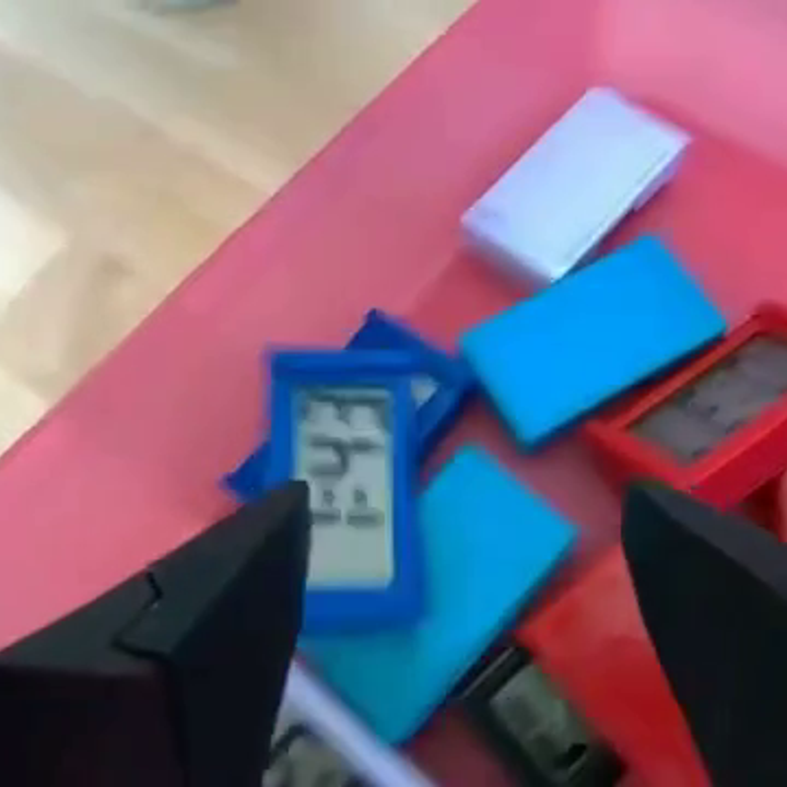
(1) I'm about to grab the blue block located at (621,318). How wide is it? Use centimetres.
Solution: Approx. 3.4 centimetres.
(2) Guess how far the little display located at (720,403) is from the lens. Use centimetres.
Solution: Approx. 16.8 centimetres.
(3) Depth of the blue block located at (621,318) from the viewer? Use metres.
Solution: Approx. 0.184 metres.
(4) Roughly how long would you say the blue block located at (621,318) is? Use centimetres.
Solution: Approx. 6.2 centimetres.
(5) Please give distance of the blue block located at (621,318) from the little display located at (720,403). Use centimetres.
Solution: Approx. 3.3 centimetres.
